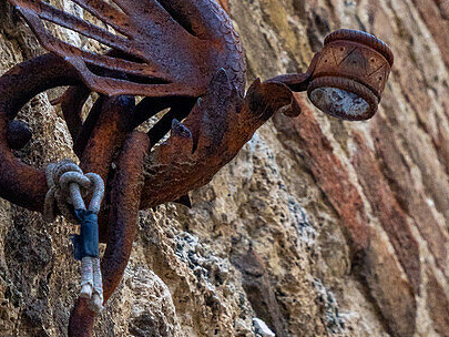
[request] Checking: how far is the braided rope tie at pixel (81, 211) from my camera right now? Answer in a sentence.
[reply] The depth is 1.91 m.
[request] Seen from the camera, which is farther off, the spot at pixel (191, 162) or the spot at pixel (305, 29)? Answer in a sentence.
[reply] The spot at pixel (305, 29) is more distant.
[request] Please report the distance between the lens and the spot at pixel (226, 106). Tell me briefly.
[reply] Somewhere near 2.04 m.
[request] is the spot at pixel (106, 24) closer than 5 m to the camera
Yes or no?
[reply] Yes.
[request] Estimate how far the spot at pixel (106, 24) lies from the braided rope tie at pixel (81, 211) in the physical scene. Answer in a sentence.
[reply] The distance is about 0.26 m.
